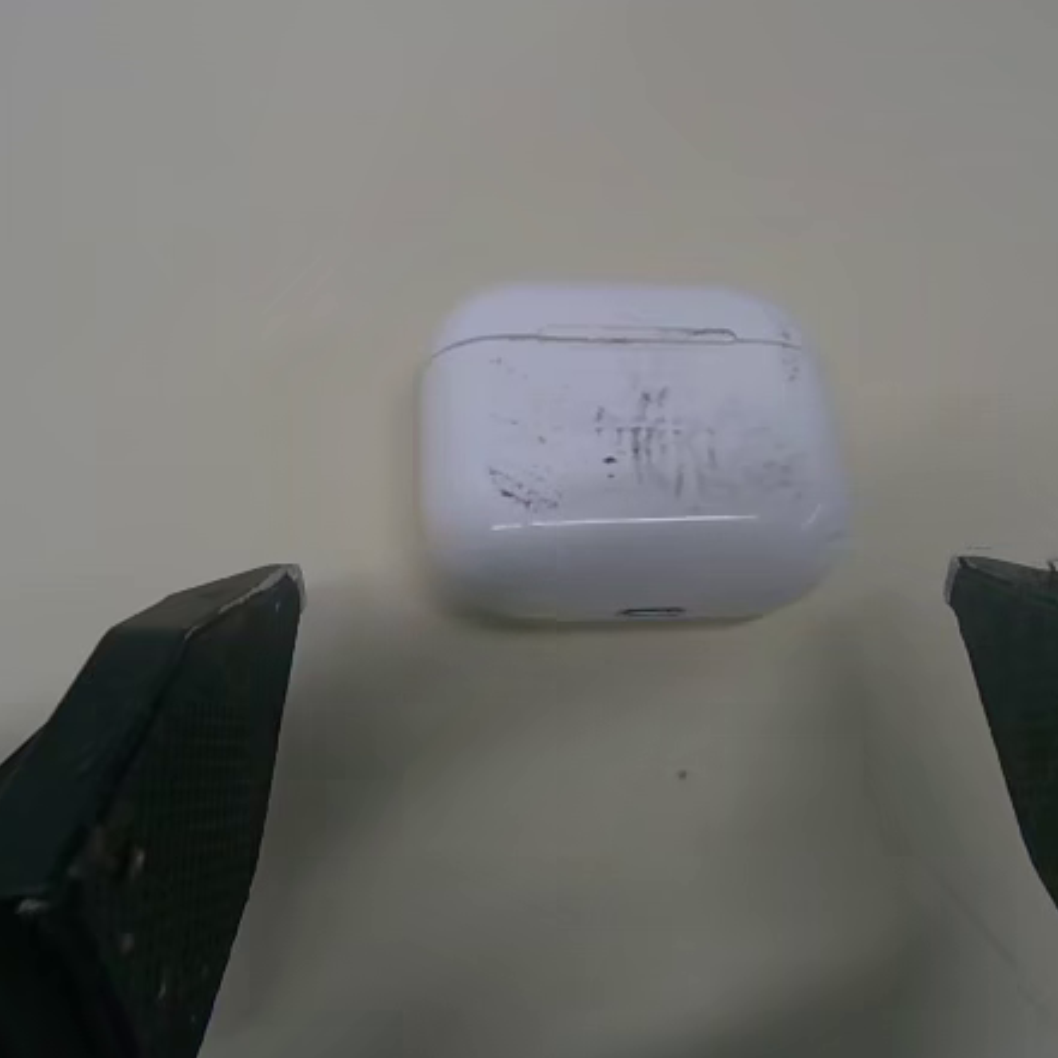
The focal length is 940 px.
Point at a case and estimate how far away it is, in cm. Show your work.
Position in the image: (632, 454)
Opposite edges: (418, 454), (838, 454)
Apparent span = 838 - 418 = 420 px
Real span ≈ 4.6 cm
Depth = focal length · real span / apparent span = 940 · 4.6 / 420 = 10.3 cm
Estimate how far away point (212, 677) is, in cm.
7.6
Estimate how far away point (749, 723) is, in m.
0.108
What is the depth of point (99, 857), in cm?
5.8
